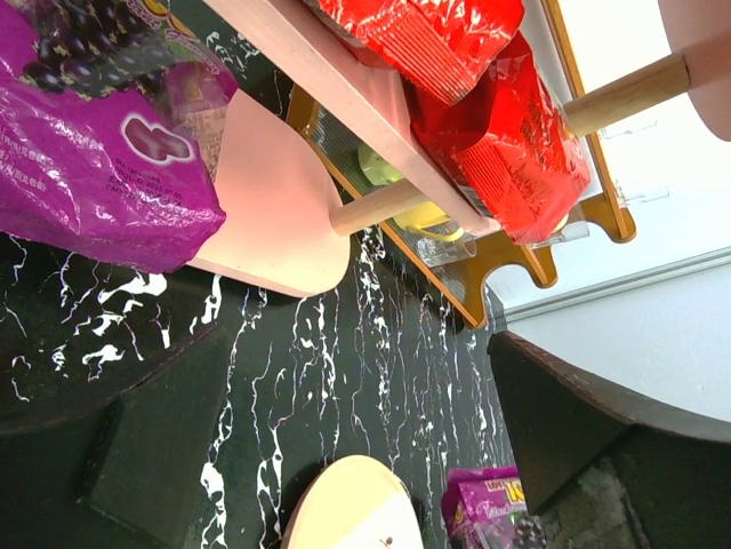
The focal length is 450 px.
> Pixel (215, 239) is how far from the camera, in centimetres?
Roughly 31.7 centimetres.
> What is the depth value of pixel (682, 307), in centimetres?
The depth is 93.4 centimetres.
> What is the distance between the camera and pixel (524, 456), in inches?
4.7 inches.
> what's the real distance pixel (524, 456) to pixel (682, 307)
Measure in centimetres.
About 102.9 centimetres apart.
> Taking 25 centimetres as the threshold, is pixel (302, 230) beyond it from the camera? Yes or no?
Yes
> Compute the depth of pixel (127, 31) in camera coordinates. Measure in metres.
0.215 metres from the camera.
